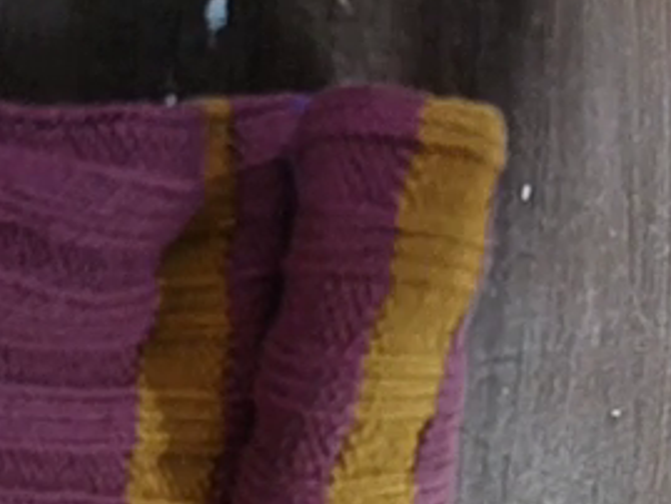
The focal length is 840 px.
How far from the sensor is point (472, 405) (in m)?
0.13

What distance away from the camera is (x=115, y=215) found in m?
0.08

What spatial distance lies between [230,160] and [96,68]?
1.7 centimetres

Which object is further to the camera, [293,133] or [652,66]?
[652,66]

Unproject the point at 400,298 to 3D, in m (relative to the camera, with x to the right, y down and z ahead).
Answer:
(0.006, 0.004, 0.080)

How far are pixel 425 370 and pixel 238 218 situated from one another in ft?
0.08

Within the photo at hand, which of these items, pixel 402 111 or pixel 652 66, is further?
pixel 652 66

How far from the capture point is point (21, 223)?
0.229 ft

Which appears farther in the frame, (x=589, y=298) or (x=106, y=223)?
(x=589, y=298)

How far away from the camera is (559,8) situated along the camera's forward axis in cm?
14.5

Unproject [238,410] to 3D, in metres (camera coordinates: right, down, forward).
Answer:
(-0.010, 0.016, 0.084)

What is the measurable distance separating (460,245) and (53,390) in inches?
1.62

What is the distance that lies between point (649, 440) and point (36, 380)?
16.0 cm

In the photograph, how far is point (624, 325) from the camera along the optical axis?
173mm

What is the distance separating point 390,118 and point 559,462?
101mm

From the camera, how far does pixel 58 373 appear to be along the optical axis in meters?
0.07

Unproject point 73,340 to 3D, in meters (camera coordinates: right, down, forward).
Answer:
(-0.024, 0.008, 0.076)

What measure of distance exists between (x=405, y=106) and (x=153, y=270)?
0.096 ft

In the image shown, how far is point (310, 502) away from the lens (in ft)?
0.26

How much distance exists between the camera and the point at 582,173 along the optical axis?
15.4 centimetres

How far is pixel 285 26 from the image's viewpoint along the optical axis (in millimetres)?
98
